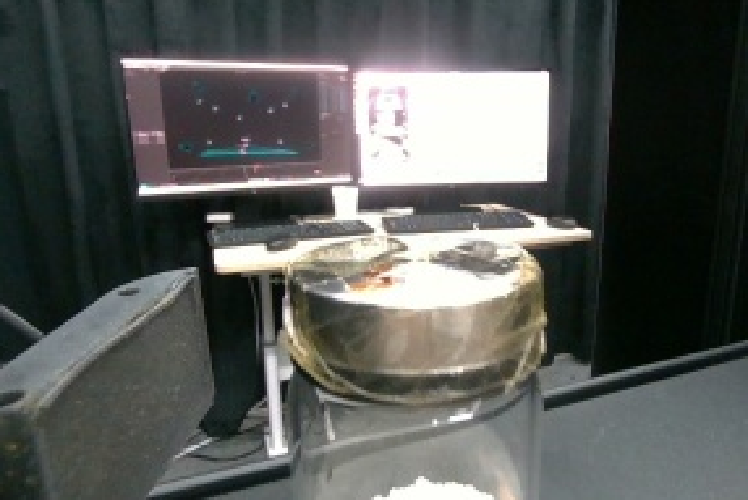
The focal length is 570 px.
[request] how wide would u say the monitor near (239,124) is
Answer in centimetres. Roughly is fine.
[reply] 37cm, roughly.
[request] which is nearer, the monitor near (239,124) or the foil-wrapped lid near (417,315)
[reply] The foil-wrapped lid sits closer.
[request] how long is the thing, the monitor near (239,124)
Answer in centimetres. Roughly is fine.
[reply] Maybe 64cm.
